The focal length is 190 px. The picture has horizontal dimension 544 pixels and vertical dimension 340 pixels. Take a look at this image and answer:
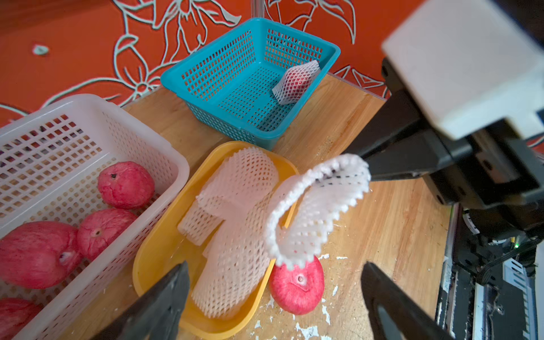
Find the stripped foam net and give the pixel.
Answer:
[309, 212]

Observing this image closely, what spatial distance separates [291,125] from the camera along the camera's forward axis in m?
0.450

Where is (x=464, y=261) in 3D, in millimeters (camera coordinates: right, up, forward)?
(303, -146, 305)

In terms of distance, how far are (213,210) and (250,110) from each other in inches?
11.68

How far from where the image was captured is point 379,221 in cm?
34.4

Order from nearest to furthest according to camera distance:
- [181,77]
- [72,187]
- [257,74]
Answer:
1. [72,187]
2. [181,77]
3. [257,74]

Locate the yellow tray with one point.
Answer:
(153, 258)

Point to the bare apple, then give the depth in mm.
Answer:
(297,288), 255 mm

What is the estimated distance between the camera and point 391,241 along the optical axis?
0.331 meters

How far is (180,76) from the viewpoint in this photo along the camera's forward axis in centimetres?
42.6

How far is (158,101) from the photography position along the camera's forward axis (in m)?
0.467

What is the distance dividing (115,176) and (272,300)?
28.9 cm

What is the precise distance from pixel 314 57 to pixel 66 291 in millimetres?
599

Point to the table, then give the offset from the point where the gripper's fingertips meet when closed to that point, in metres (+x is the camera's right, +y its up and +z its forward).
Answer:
(391, 229), offset (0.208, -0.058, 0.245)

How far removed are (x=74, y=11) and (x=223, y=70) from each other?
28.0 cm

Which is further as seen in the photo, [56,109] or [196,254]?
[56,109]

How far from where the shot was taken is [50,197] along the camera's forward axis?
0.326 metres

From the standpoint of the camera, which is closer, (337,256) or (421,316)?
(421,316)

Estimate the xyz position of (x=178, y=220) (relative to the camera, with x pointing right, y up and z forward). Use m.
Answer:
(-0.136, -0.074, 0.267)

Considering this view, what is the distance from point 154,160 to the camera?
0.299 m

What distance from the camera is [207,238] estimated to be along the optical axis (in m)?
0.280
